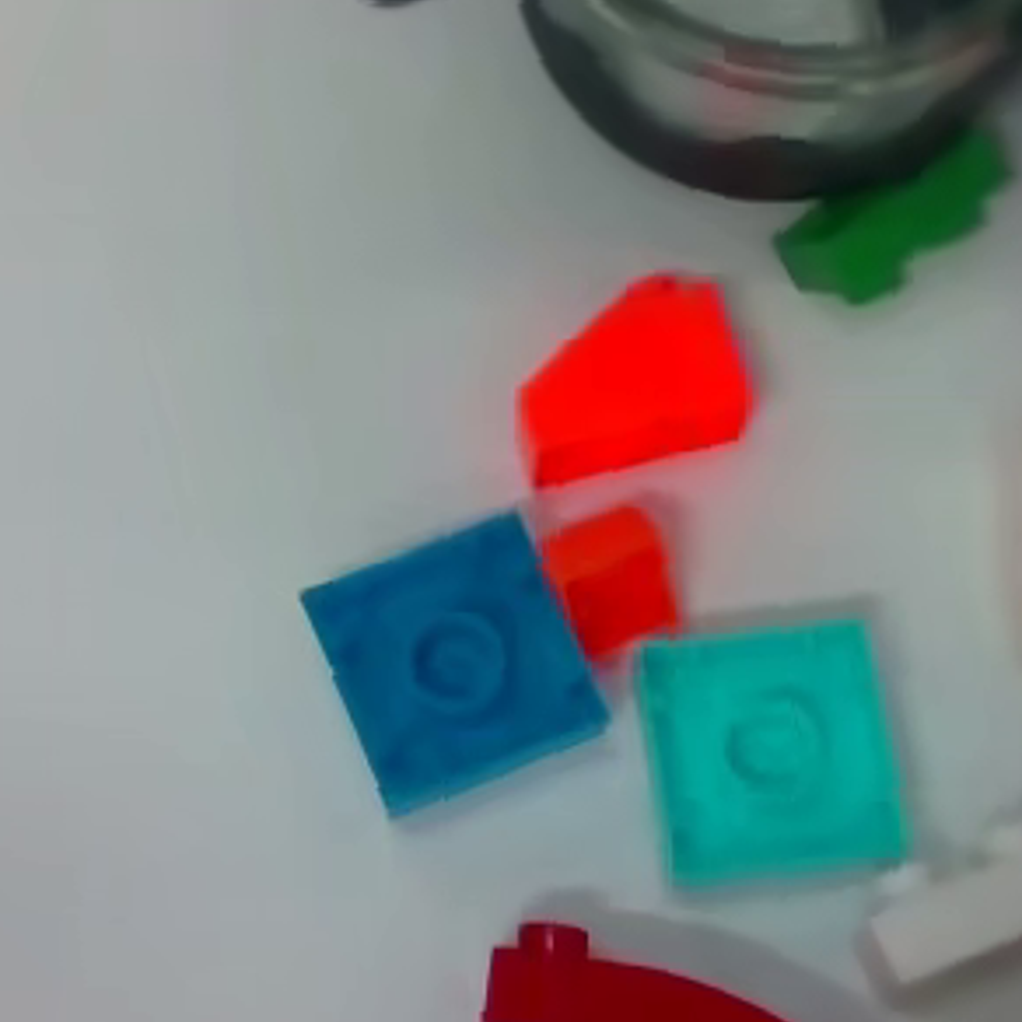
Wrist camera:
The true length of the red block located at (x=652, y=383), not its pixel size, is 0.032 m.
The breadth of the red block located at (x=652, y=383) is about 0.022 m.
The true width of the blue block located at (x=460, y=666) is 0.032 m.
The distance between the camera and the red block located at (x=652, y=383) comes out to 0.296 m.
